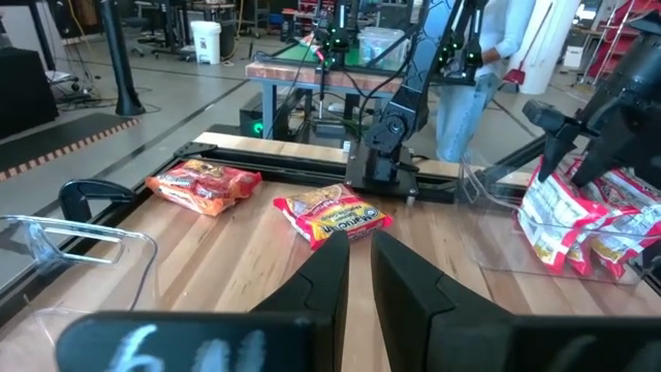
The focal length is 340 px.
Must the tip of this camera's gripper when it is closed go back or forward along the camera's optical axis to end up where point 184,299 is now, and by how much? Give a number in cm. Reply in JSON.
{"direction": "forward", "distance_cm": 25.2}

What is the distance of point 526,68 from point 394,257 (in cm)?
601.3

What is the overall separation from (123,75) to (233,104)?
3.603 ft

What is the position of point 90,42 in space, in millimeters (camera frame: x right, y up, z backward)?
(-3582, 2156, -4888)

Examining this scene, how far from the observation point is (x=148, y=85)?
4.191 metres

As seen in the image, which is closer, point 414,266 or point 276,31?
point 414,266

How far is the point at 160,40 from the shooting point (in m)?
5.475

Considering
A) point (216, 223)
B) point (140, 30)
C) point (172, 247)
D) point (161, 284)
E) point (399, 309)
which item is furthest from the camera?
point (140, 30)

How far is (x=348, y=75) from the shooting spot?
1.538m

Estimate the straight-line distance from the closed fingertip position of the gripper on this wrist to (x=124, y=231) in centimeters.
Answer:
26.1

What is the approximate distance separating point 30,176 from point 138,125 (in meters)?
1.061

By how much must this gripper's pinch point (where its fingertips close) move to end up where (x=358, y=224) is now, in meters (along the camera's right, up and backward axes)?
(0.026, -0.031, -0.355)

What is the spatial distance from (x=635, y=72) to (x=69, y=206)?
741mm

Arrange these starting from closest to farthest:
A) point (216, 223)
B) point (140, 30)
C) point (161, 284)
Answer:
point (161, 284)
point (216, 223)
point (140, 30)

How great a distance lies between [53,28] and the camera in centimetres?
373.3

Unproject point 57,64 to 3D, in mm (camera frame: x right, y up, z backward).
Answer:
(-3186, 1437, -3826)

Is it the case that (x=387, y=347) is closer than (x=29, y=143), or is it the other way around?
(x=387, y=347)

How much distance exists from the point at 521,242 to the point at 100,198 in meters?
0.620

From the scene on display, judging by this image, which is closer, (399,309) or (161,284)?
(399,309)

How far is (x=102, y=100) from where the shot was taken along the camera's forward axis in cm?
343.4

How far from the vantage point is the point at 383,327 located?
0.292ft

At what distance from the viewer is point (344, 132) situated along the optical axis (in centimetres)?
266.6

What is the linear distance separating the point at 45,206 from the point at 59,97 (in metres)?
2.074

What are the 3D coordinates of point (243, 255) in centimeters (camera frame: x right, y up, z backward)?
(-11.5, -8.6, -43.1)

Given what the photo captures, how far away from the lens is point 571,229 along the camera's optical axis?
42.3 centimetres

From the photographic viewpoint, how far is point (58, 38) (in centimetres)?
380.2

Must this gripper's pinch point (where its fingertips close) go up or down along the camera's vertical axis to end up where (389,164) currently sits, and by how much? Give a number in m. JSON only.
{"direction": "up", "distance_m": 0.060}
